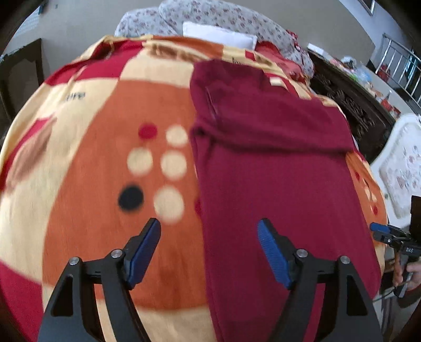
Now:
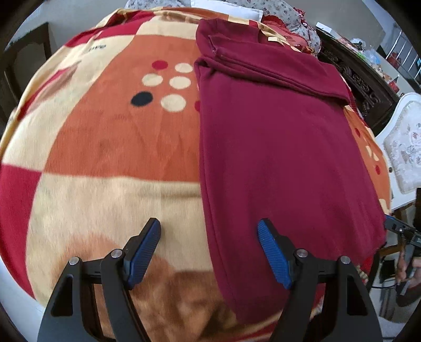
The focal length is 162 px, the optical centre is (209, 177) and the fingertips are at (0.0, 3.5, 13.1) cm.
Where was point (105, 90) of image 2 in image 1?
[85, 180]
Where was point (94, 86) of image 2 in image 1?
[71, 170]
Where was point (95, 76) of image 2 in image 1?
[72, 150]
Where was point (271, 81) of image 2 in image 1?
[275, 148]
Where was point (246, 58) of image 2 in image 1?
[249, 120]
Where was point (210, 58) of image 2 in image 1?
[209, 125]
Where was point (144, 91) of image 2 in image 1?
[132, 183]
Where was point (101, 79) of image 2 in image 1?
[79, 157]
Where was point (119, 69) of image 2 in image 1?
[99, 141]
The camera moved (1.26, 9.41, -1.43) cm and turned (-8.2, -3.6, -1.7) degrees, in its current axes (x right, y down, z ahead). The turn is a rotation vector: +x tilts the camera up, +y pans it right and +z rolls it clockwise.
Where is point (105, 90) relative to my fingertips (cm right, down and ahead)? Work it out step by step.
Same point in image 1: (85, 180)
Lens distortion: too large to triangulate
Depth ≈ 16.0 cm
Right of the camera ≈ -13.8 cm
Down from the camera ≈ -11.5 cm
From the fingertips = (right, down, depth) - fingertips = (-13.8, -11.5, 16.0) - (0.0, 3.5, 13.1) = (-13.8, -15.0, 2.9) cm
Between the fingers? no
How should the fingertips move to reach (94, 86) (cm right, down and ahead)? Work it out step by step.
Same point in image 1: (71, 170)
Lens distortion: too large to triangulate
Depth ≈ 15.8 cm
Right of the camera ≈ -16.3 cm
Down from the camera ≈ -12.9 cm
From the fingertips = (right, down, depth) - fingertips = (-16.3, -12.9, 15.8) - (0.0, 3.5, 13.1) = (-16.3, -16.4, 2.7) cm
Between the fingers? no
